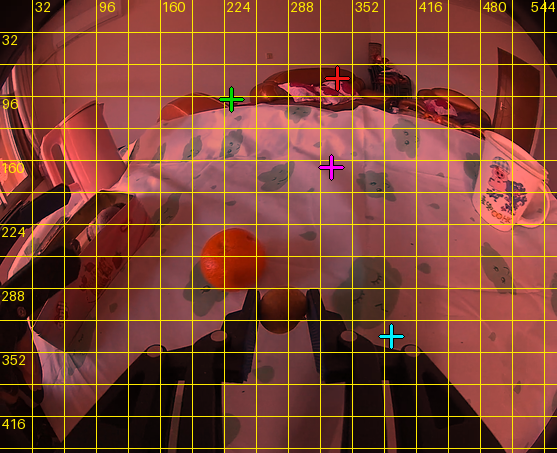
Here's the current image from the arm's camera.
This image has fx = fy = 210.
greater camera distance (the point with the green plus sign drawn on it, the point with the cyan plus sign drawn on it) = The point with the green plus sign drawn on it.
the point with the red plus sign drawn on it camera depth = 2.419 m.
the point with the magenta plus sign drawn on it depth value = 0.251 m.
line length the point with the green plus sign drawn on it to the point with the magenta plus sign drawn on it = 2.575 m.
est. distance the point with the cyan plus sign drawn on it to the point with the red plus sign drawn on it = 3.442 m.
